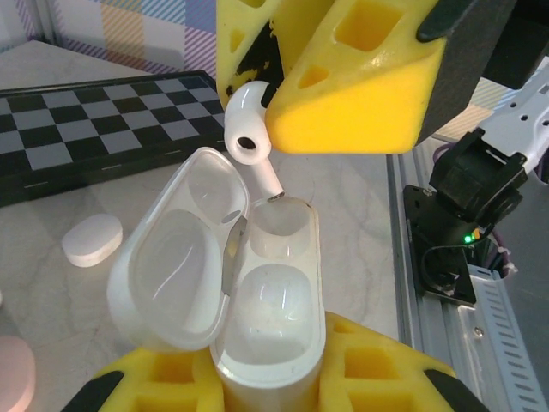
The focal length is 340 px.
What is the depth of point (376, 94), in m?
0.068
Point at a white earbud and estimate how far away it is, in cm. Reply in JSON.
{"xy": [246, 136], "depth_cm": 7.8}
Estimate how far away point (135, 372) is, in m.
0.060
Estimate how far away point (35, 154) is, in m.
0.375
